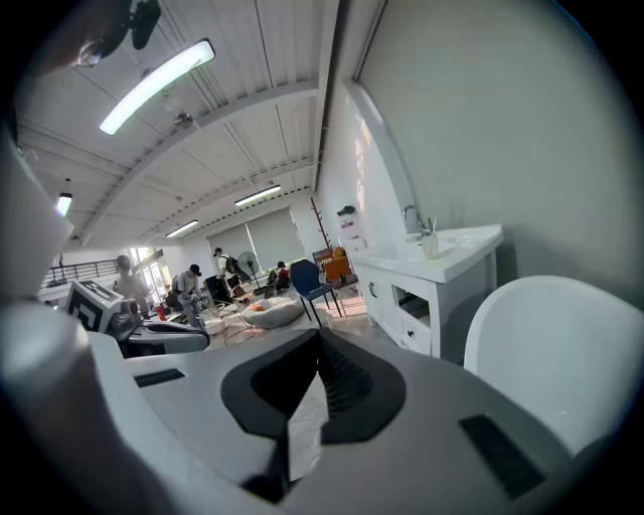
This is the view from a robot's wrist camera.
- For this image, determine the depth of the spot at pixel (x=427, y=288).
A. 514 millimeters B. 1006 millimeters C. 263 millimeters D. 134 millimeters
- A. 514 millimeters
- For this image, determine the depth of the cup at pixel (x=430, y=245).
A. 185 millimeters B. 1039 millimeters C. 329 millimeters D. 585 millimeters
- D. 585 millimeters
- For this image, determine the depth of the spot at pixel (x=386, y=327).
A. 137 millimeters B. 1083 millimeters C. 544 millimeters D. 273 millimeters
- B. 1083 millimeters
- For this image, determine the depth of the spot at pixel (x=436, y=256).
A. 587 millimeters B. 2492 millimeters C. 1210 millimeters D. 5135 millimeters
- A. 587 millimeters
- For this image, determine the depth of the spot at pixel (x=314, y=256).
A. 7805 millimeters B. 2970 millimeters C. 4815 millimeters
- C. 4815 millimeters
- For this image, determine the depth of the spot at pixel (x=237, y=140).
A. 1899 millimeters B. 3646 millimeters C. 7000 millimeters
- A. 1899 millimeters
